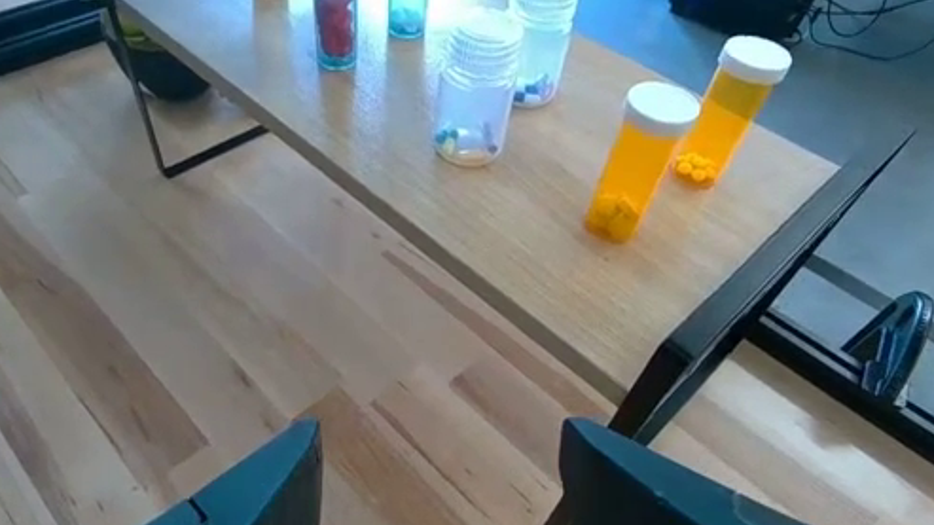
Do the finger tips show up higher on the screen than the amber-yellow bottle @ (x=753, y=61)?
no
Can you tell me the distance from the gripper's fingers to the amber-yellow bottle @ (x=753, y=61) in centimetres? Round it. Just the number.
23
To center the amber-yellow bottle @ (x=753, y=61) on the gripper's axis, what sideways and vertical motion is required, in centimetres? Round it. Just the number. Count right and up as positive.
[13, 7]
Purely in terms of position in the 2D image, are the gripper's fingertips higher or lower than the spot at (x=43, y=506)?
higher
